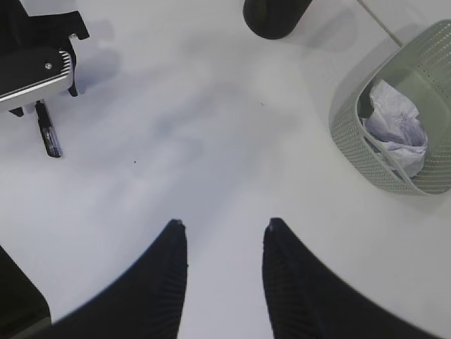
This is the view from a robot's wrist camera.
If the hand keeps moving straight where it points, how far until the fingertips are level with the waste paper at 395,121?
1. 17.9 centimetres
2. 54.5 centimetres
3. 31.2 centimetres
3. 31.2 centimetres
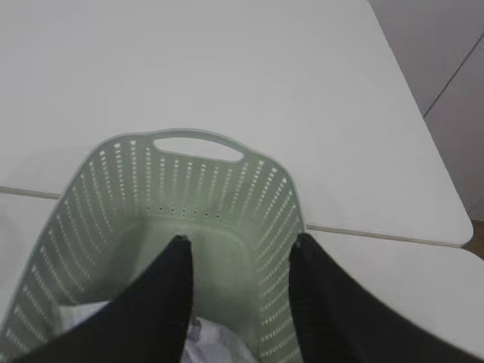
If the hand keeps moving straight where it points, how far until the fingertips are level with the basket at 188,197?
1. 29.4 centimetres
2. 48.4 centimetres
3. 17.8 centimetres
3. 17.8 centimetres
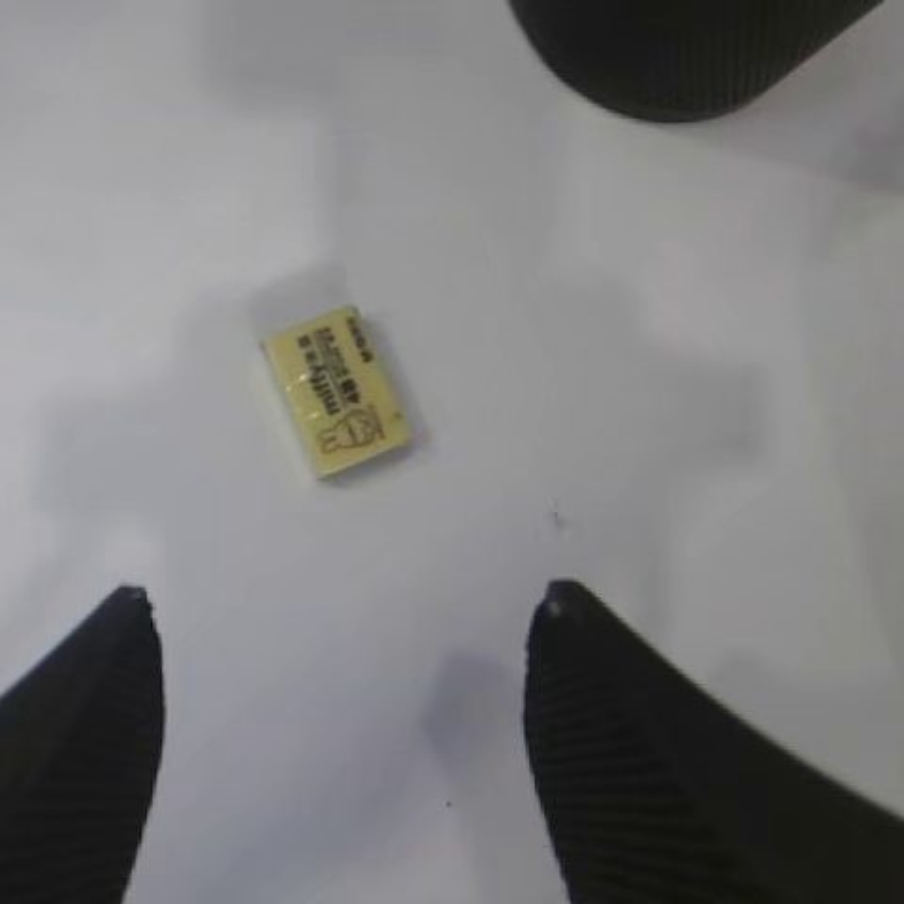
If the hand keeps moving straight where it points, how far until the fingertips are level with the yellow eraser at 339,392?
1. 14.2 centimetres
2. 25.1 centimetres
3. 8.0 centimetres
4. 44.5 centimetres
3. 8.0 centimetres
